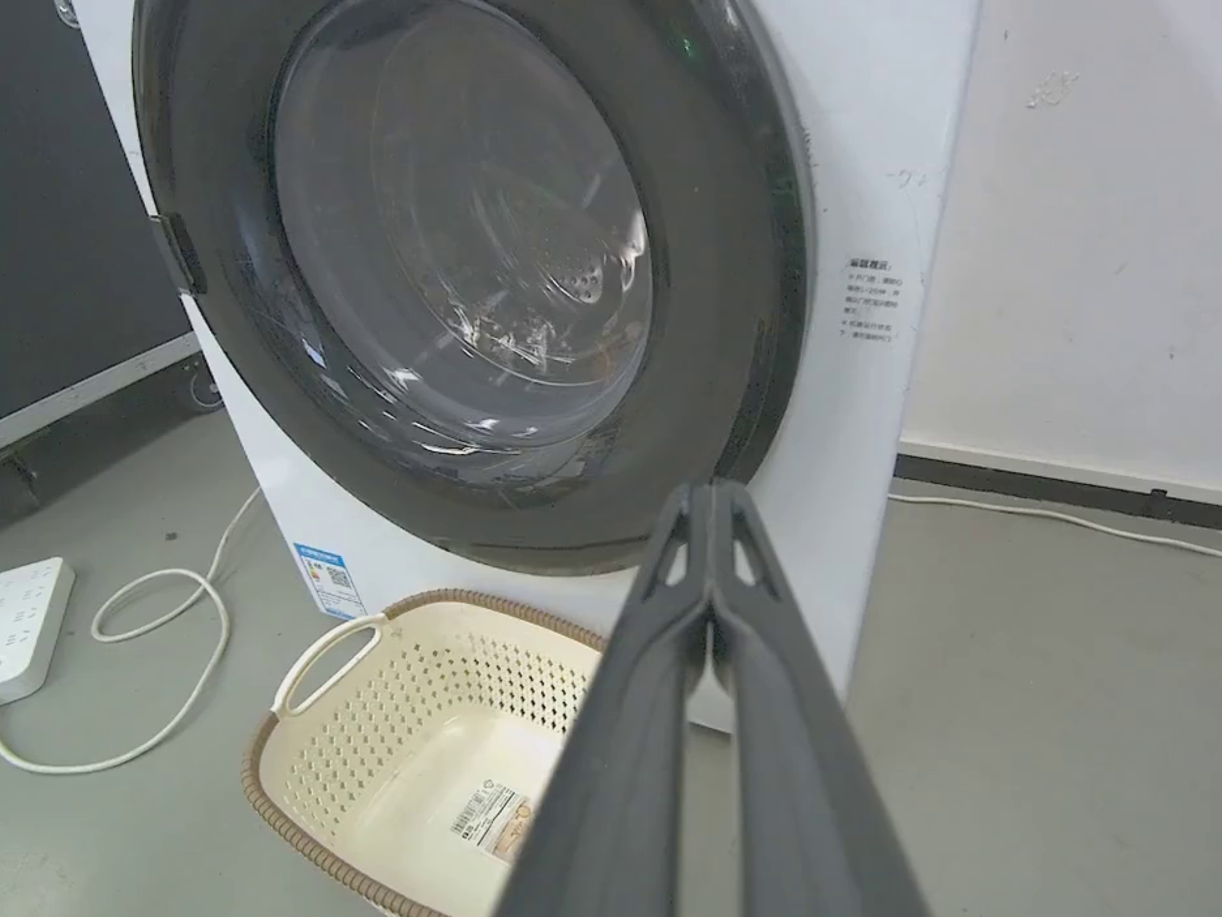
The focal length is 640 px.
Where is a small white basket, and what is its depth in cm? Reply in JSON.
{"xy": [399, 767], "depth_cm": 62.0}
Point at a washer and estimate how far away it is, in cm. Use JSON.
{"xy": [544, 219], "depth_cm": 43.8}
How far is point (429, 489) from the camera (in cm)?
51.7
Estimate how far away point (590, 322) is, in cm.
46.8
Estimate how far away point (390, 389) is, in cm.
52.7
